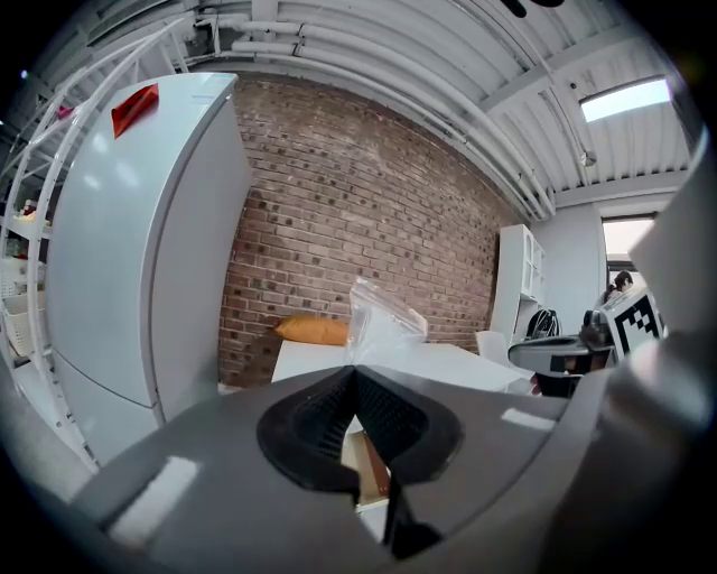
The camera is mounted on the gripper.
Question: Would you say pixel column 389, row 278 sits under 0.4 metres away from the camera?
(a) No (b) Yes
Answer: a

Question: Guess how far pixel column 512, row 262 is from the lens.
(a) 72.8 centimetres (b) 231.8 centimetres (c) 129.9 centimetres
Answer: c

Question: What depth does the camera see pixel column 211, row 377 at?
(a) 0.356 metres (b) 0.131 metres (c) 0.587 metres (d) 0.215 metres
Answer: c

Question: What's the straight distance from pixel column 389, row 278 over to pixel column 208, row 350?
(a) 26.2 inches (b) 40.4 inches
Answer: b

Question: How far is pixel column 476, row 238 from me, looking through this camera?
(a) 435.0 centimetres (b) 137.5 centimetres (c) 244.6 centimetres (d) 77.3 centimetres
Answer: b

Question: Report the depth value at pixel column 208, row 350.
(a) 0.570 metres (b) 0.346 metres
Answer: a

